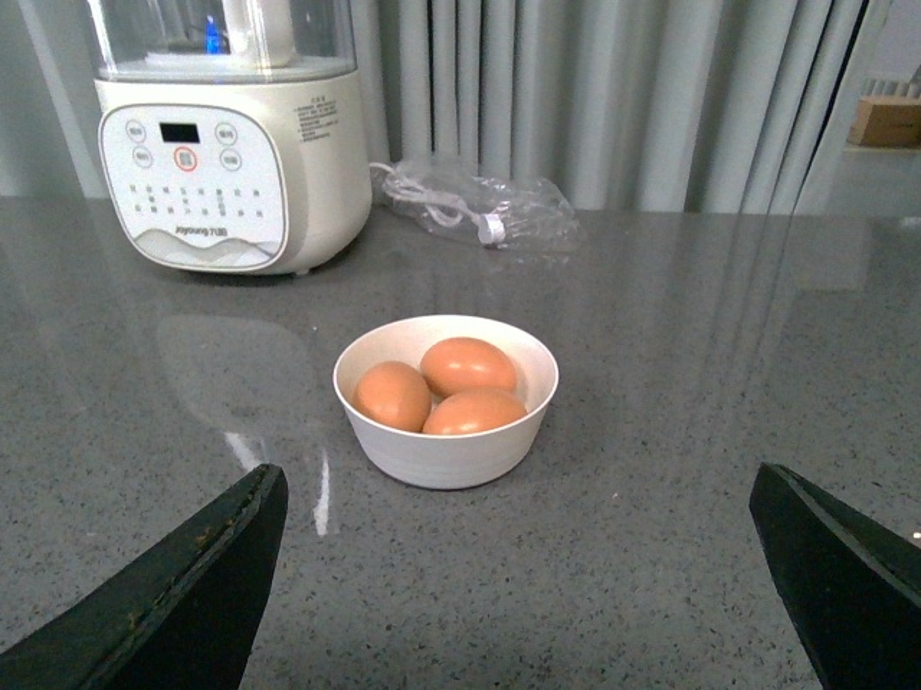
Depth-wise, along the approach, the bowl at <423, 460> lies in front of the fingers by 13cm.
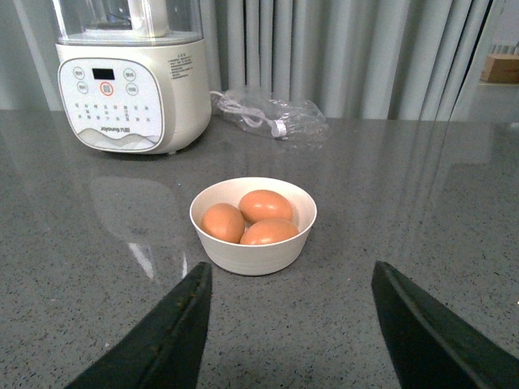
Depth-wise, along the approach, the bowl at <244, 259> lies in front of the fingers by 13cm.
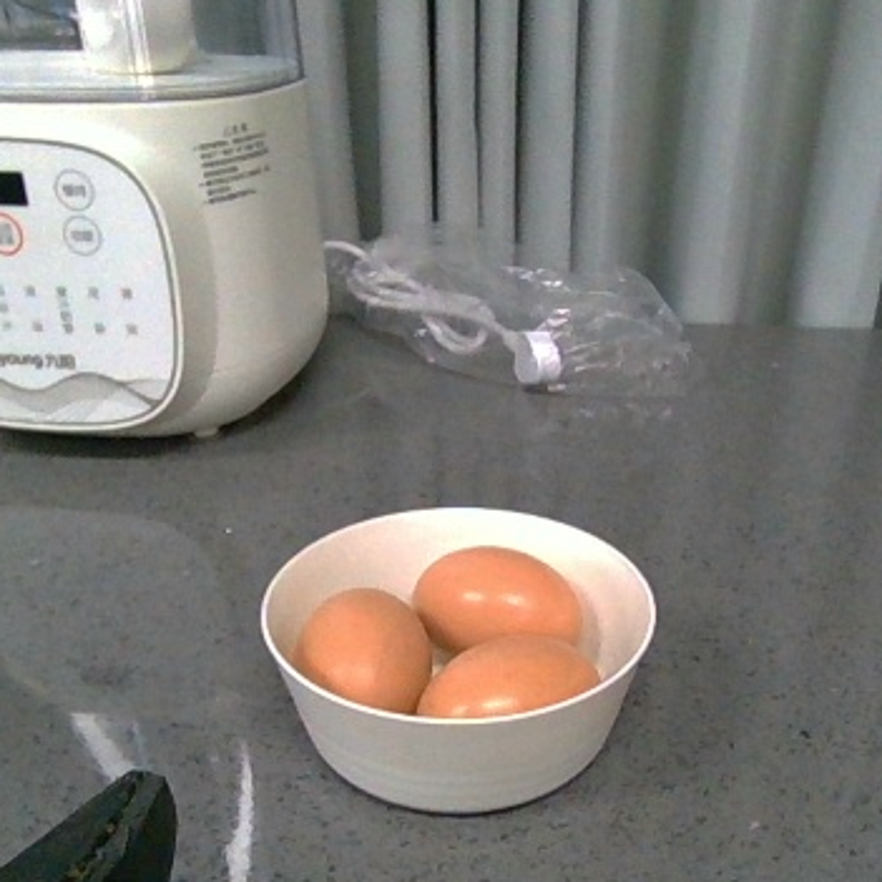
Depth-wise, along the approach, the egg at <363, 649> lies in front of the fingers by 17cm.
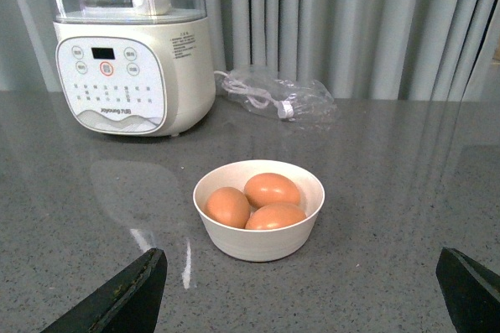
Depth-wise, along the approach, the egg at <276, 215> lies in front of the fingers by 15cm.
